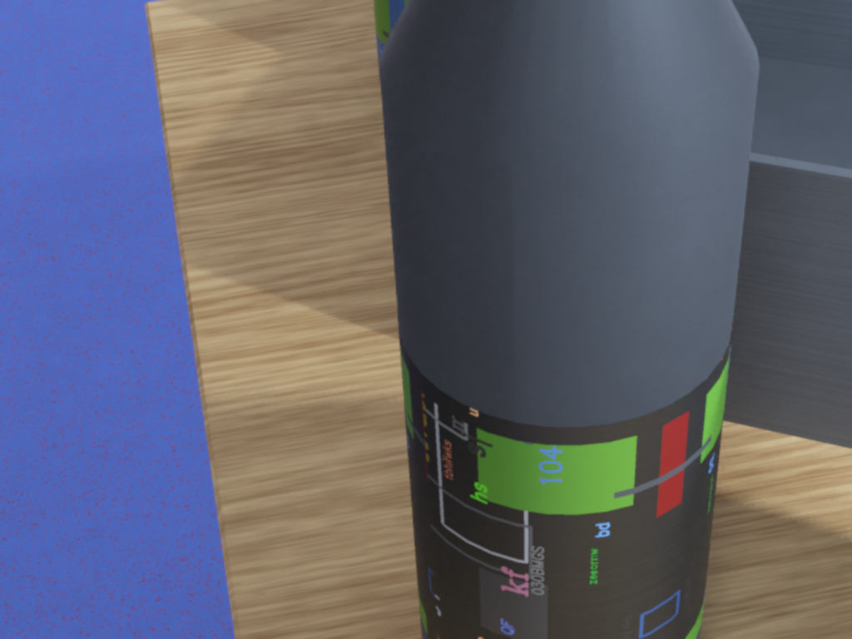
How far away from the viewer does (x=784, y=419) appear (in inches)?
23.68

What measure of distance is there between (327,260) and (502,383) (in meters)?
0.317

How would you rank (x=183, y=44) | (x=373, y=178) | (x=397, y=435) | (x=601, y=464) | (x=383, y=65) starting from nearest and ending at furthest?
(x=383, y=65), (x=601, y=464), (x=397, y=435), (x=373, y=178), (x=183, y=44)

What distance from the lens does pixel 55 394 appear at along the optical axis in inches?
67.99

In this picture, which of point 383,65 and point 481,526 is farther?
point 481,526

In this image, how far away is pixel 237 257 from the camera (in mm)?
702

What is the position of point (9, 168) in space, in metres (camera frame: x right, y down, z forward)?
(-0.529, -0.192, 2.053)

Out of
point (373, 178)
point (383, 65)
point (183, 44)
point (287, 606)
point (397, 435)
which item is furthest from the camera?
point (183, 44)

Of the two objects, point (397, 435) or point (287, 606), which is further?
point (397, 435)

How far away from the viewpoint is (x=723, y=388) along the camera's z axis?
42.3cm

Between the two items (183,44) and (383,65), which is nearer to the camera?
(383,65)

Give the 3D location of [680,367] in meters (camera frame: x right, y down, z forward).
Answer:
(0.062, 0.012, 0.393)

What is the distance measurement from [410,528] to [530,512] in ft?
0.550

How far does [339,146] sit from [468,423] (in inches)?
14.84

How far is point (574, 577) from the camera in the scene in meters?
0.430

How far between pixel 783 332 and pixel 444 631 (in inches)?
7.11

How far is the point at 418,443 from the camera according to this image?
17.05 inches

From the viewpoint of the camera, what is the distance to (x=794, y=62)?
2.608 ft

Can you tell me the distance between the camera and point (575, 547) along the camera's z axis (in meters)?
0.423

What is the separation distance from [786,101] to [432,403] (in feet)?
1.358

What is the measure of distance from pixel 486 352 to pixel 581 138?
0.066 meters

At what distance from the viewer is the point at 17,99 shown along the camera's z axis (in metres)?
2.176

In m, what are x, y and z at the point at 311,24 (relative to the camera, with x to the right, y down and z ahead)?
(-0.060, -0.155, 0.850)
